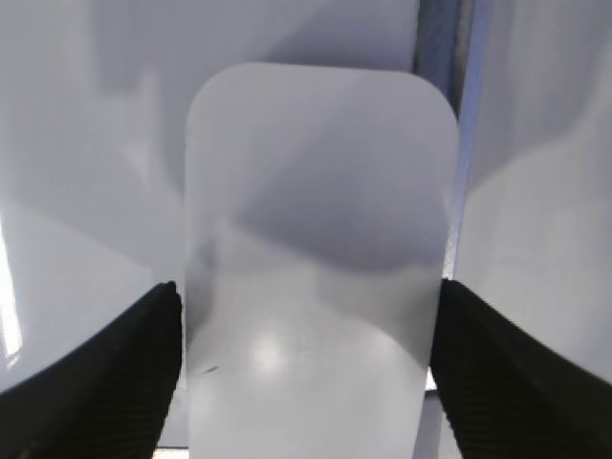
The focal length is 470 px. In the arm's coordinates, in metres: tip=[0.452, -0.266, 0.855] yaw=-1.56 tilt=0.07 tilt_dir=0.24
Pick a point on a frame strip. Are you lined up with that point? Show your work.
Frame strip: at (445, 58)
Where the gripper would land: (303, 310)
Error right in the image ≈ 0.038 m
Error up in the image ≈ 0.061 m
Image right, in the arm's axes = (cos(yaw), sin(yaw)) = (cos(-1.56), sin(-1.56)) = (0.011, -1.000)
Image up, in the arm's axes = (-sin(yaw), cos(yaw)) = (1.000, 0.011)
Move = error right * image right + error up * image up = 0.038 * (0.011, -1.000) + 0.061 * (1.000, 0.011) = (0.061, -0.037) m
Goal = tip + move = (0.452, -0.266) + (0.061, -0.037) = (0.513, -0.303) m
Distance to move = sqrt(0.061^2 + (-0.037)^2) = 0.071 m
Lined up (within 0.02 m)? 0.071 >= 0.02, so no
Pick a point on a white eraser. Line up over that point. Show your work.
White eraser: at (316, 238)
Where the gripper would land: (303, 310)
Error right in the image ≈ 0.002 m
Error up in the image ≈ 0.024 m
Image right, in the arm's axes = (cos(yaw), sin(yaw)) = (cos(-1.56), sin(-1.56)) = (0.011, -1.000)
Image up, in the arm's axes = (-sin(yaw), cos(yaw)) = (1.000, 0.011)
Move = error right * image right + error up * image up = 0.002 * (0.011, -1.000) + 0.024 * (1.000, 0.011) = (0.024, -0.002) m
Goal = tip + move = (0.452, -0.266) + (0.024, -0.002) = (0.476, -0.268) m
Distance to move = sqrt(0.024^2 + (-0.002)^2) = 0.024 m
Lined up to begin with (within 0.02 m)? 0.024 >= 0.02, so no
